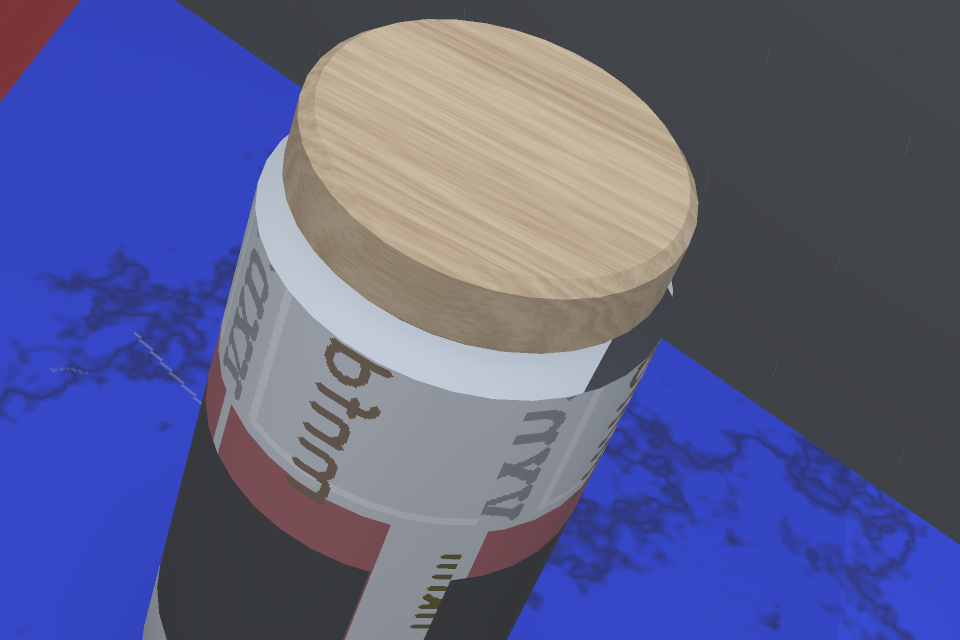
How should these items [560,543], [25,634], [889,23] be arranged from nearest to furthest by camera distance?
[25,634], [560,543], [889,23]

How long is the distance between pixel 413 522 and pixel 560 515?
30mm

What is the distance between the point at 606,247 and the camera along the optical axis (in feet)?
0.787

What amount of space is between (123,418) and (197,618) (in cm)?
9.4

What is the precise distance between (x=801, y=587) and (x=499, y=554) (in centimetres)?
15.4

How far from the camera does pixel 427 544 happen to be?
264 millimetres

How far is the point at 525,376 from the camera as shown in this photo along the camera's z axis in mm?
243

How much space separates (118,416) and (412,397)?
15.8 centimetres

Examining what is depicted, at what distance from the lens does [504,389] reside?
0.242 metres

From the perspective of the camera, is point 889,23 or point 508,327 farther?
point 889,23

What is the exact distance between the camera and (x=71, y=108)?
451mm

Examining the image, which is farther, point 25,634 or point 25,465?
point 25,465

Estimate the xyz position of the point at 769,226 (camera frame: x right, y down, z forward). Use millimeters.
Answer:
(117, -38, 684)

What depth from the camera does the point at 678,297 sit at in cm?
72.8

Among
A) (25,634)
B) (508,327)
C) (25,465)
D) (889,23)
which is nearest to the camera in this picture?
(508,327)

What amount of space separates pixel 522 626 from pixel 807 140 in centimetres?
33.5

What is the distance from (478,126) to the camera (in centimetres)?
25.1

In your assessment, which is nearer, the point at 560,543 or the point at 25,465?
the point at 25,465

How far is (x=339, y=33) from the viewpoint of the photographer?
0.766 meters

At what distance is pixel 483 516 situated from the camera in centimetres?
26.2

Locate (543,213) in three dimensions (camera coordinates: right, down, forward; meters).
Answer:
(0.009, -0.015, 0.241)

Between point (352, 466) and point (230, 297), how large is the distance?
37 mm

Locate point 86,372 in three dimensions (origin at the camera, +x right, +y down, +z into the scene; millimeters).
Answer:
(-90, 12, 389)
